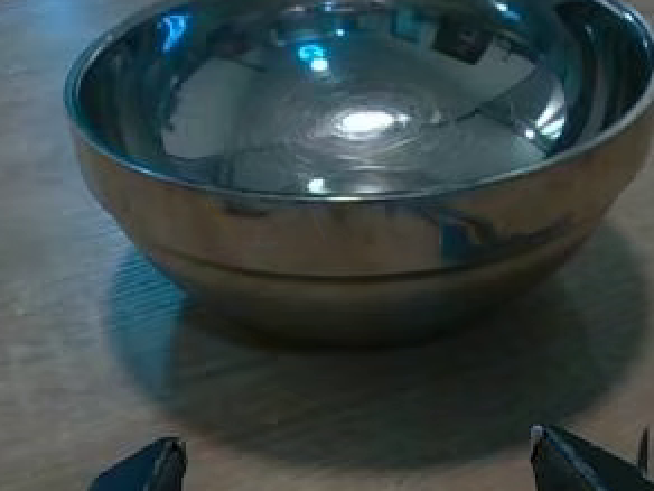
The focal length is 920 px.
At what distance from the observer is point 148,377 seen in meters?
0.26

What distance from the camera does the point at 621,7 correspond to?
284 millimetres

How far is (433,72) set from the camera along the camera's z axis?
31.5 centimetres

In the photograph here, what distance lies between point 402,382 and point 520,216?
60 mm

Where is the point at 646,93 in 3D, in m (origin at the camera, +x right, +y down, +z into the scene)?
(0.080, -0.038, 0.242)

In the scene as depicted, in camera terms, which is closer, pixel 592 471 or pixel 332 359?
pixel 592 471

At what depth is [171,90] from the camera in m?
0.30

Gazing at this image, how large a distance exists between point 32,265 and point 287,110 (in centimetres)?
10.0

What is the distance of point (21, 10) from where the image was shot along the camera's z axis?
52.6 centimetres

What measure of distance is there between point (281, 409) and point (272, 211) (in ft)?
0.20

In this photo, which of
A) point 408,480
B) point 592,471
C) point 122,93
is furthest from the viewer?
point 122,93

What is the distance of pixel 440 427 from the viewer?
0.23 meters

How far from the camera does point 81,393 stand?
0.827ft

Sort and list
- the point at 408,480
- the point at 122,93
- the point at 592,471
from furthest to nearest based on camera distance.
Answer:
the point at 122,93 > the point at 408,480 > the point at 592,471

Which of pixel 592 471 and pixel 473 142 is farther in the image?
pixel 473 142

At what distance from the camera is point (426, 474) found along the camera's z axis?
0.718ft

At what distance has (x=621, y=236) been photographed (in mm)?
301

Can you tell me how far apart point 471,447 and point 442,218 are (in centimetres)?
6.0

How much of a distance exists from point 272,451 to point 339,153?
115 millimetres

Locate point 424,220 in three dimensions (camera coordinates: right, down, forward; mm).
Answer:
(21, -5, 205)

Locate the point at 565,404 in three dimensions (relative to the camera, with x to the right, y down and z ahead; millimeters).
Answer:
(62, 42, 239)

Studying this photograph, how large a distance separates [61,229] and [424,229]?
0.531ft

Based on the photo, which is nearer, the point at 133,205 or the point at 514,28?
the point at 133,205
